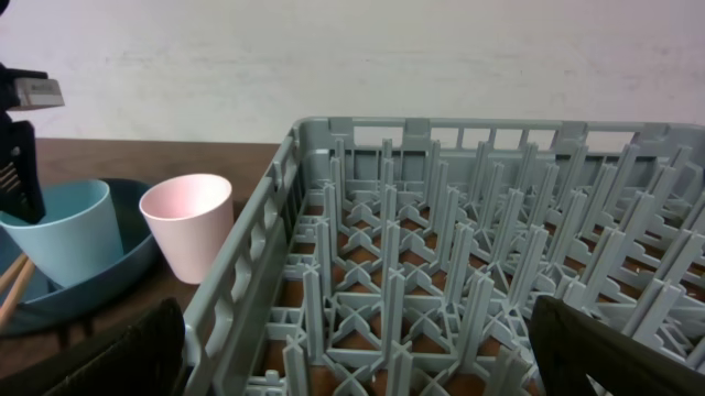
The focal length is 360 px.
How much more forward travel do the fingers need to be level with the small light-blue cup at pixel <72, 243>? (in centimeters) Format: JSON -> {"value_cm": 17}
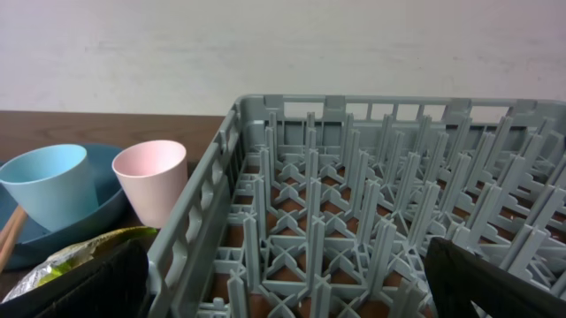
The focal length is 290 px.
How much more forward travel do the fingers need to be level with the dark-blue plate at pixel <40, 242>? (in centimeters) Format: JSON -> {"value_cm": 13}
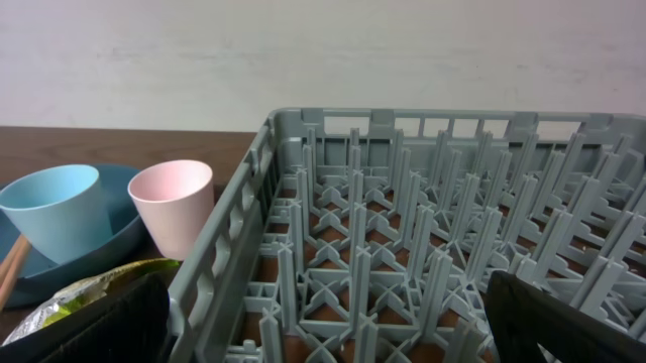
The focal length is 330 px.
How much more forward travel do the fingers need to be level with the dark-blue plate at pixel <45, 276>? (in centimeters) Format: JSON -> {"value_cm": 13}
